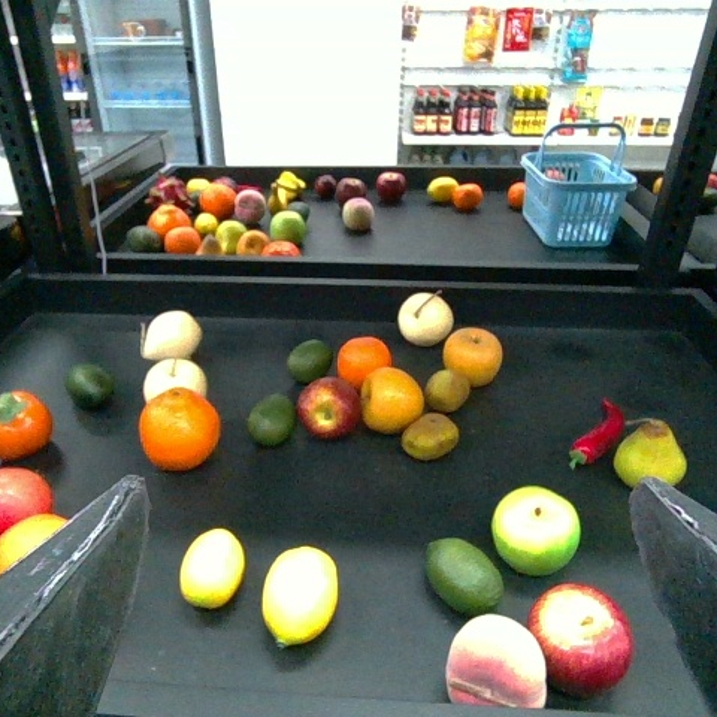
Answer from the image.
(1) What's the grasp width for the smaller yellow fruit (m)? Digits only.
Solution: 0.059
